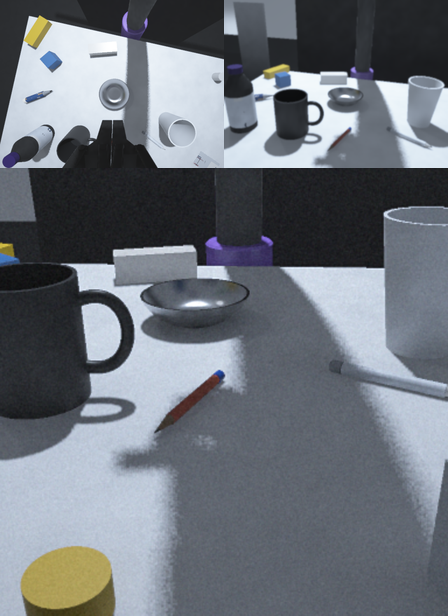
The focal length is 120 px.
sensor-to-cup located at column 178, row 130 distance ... 39.8 cm.
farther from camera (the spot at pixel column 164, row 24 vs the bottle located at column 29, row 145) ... The spot at pixel column 164, row 24.
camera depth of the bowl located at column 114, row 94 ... 44.5 cm.
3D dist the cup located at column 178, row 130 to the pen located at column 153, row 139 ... 9.5 cm.
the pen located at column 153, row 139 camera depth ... 44.0 cm.
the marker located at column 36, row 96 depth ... 44.1 cm.
